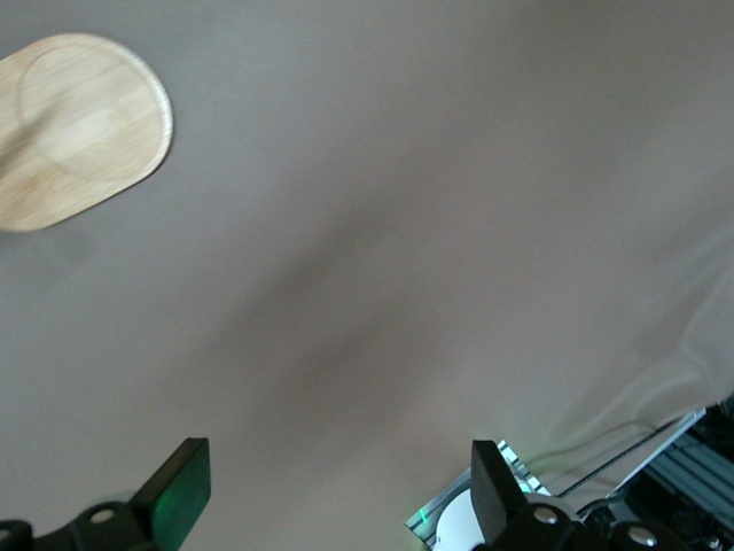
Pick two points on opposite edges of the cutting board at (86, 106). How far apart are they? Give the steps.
True span ~ 15.9 cm
Endpoints: (86, 35), (86, 209)
Span in the image = 209 - 35 = 174 px
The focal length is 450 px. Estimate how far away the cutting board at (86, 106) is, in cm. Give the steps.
Distance = focal length * true span / span in the image = 450 * 15.9 / 174 = 41.1 cm
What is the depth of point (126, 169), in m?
0.438
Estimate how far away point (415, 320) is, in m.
0.574
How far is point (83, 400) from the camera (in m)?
0.495
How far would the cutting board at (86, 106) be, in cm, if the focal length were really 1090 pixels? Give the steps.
Distance = focal length * true span / span in the image = 1090 * 15.9 / 174 = 99.6 cm
